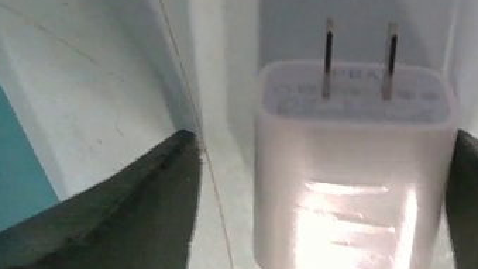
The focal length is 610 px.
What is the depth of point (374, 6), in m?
0.133
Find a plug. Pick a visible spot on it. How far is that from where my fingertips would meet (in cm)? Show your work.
Where the fingertips would meet: pixel (317, 144), depth ~ 14.9 cm
Plug: pixel (354, 120), depth ~ 12.2 cm
Forward = object depth - fingertip depth = 12.2 - 14.9 = -2.7 cm
Right of the fingertips ~ 0.7 cm
Down from the fingertips ~ -0.8 cm
Straight-line distance = sqrt(forward**2 + right**2 + down**2) = sqrt((-2.7)**2 + 0.7**2 + (-0.8)**2) = 2.9 cm
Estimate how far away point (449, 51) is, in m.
0.138
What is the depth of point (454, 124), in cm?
13.1
